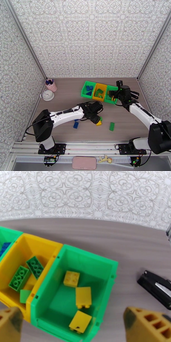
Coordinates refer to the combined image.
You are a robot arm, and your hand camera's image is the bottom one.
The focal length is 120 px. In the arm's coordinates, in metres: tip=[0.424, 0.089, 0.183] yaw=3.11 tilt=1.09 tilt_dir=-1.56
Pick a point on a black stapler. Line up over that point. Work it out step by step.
Black stapler: at (158, 289)
Going straight down, the gripper lands at: (80, 323)
Gap right in the picture: about 0.200 m
Gap up in the picture: about 0.054 m
Picture right, in the arm's axes = (cos(yaw), sin(yaw)) = (cos(3.11), sin(3.11)) = (-1.000, 0.032)
Picture up, in the arm's axes = (-sin(yaw), cos(yaw)) = (-0.032, -1.000)
Move = gap right * picture right + gap up * picture up = 0.200 * (-1.000, 0.032) + 0.054 * (-0.032, -1.000) = (-0.202, -0.048) m
Target = tip + move = (0.424, 0.089) + (-0.202, -0.048) = (0.222, 0.041) m
Distance to move = sqrt((-0.202)^2 + (-0.048)^2) = 0.208 m
Lined up to begin with (within 0.02 m)? 0.208 >= 0.02, so no
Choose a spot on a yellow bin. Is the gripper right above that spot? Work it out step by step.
Yellow bin: at (44, 244)
Going straight down, the gripper lands at: (80, 323)
Gap right in the picture: about -0.076 m
Gap up in the picture: about 0.166 m
Picture right, in the arm's axes = (cos(yaw), sin(yaw)) = (cos(3.11), sin(3.11)) = (-1.000, 0.032)
Picture up, in the arm's axes = (-sin(yaw), cos(yaw)) = (-0.032, -1.000)
Move = gap right * picture right + gap up * picture up = -0.076 * (-1.000, 0.032) + 0.166 * (-0.032, -1.000) = (0.071, -0.168) m
Target = tip + move = (0.424, 0.089) + (0.071, -0.168) = (0.495, -0.079) m
Distance to move = sqrt(0.071^2 + (-0.168)^2) = 0.182 m
Lined up (within 0.02 m)? 0.182 >= 0.02, so no
